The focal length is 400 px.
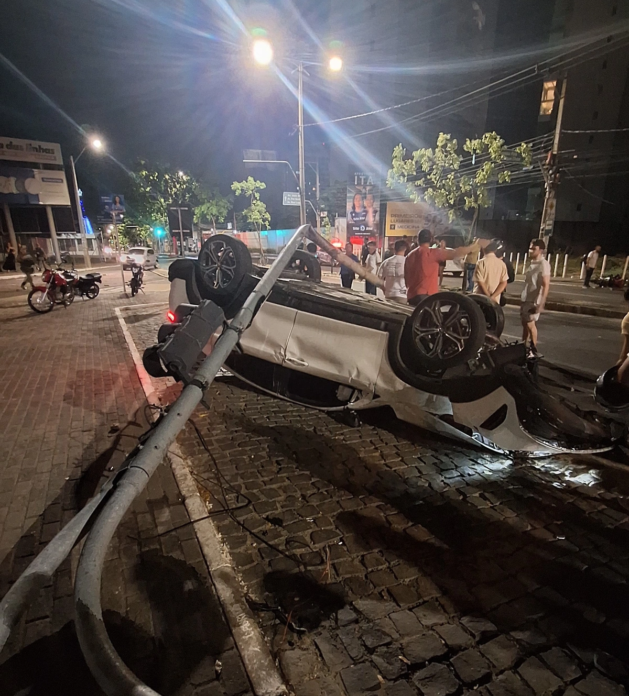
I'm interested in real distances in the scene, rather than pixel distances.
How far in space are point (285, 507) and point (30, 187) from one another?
1683 inches

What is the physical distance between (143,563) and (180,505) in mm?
643

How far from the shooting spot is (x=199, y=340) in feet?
7.82

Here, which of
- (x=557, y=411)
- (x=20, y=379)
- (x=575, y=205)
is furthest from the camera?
(x=575, y=205)

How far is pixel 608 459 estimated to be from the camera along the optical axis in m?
4.07

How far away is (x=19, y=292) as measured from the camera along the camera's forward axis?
17203 millimetres

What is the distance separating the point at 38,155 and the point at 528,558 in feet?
148

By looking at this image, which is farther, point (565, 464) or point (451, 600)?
point (565, 464)

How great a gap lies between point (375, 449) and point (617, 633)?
7.75ft

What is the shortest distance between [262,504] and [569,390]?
4.74m

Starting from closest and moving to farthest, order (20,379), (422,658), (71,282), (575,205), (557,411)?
(422,658) → (557,411) → (20,379) → (71,282) → (575,205)

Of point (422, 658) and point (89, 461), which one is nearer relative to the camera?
point (422, 658)

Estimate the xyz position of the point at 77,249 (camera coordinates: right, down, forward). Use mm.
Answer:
(-27961, -11643, 47812)

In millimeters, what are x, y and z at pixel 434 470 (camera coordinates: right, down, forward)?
(1171, 1199, 3955)

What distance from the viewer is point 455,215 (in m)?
32.1

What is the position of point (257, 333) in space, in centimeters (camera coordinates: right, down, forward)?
(-66, -17, 464)

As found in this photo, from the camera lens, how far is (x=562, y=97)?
1622 cm

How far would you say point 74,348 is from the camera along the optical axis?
836cm

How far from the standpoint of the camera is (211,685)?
2.04 m

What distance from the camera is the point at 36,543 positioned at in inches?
117

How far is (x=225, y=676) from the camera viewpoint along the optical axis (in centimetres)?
208

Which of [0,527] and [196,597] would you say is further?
[0,527]

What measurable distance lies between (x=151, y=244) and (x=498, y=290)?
2599 inches
